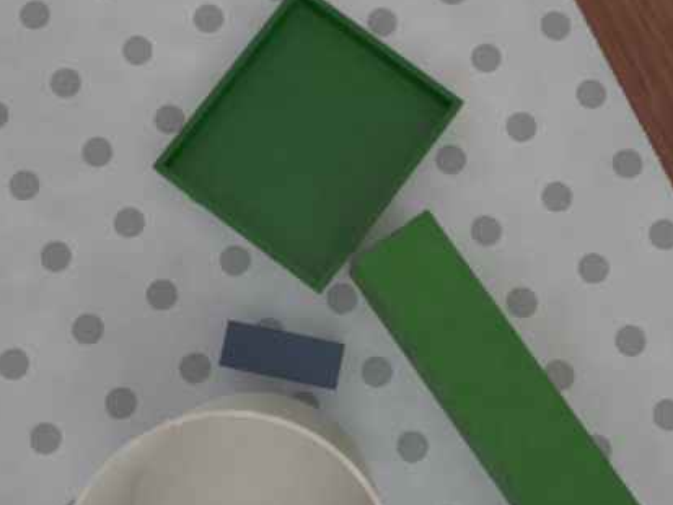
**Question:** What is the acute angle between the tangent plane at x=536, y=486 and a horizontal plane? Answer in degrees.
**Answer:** 0

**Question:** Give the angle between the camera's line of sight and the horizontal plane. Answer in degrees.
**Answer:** 82

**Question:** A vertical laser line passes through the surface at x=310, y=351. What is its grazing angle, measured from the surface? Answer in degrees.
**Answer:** 90

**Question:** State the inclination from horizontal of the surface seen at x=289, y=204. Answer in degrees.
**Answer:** 0

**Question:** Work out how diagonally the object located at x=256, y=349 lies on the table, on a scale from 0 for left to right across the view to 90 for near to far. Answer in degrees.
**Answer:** 12

